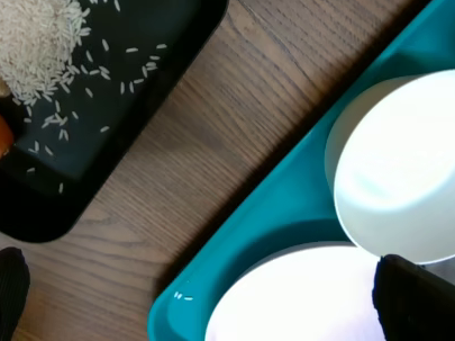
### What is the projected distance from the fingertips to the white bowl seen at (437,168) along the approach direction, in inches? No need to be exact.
The forward offset of the white bowl seen at (437,168) from the gripper's fingertips along the gripper's axis is 6 in.

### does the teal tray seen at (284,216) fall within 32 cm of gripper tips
Yes

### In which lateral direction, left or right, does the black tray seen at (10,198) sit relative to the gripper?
The black tray seen at (10,198) lies to the gripper's left.

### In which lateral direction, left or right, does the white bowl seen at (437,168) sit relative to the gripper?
The white bowl seen at (437,168) lies to the gripper's right.

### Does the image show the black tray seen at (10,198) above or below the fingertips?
In the image, the black tray seen at (10,198) is above the fingertips.

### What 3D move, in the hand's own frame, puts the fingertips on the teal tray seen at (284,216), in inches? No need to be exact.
The TCP reaches the teal tray seen at (284,216) after a tool-frame translation of 2 in right, 4 in down and 6 in forward.

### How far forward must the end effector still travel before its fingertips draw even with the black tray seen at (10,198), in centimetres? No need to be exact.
The forward distance from the fingertips along the tool axis to the black tray seen at (10,198) is 12 cm.

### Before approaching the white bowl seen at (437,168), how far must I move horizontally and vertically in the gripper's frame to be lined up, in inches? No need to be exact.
Aligning the claw with the white bowl seen at (437,168) in the gripper frame takes 6 in right and 2 in down.

